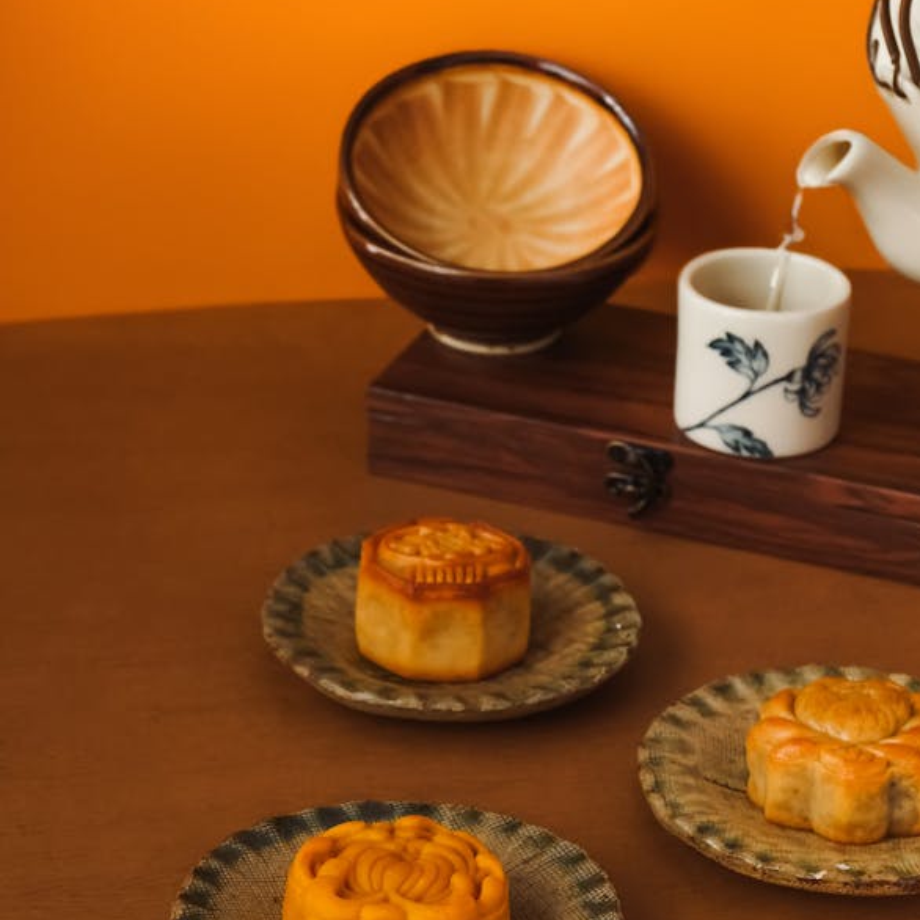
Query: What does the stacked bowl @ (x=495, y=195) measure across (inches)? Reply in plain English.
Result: The breadth of the stacked bowl @ (x=495, y=195) is about 4.6 inches.
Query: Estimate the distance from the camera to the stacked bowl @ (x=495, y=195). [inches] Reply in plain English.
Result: The stacked bowl @ (x=495, y=195) is at a depth of 51.6 inches.
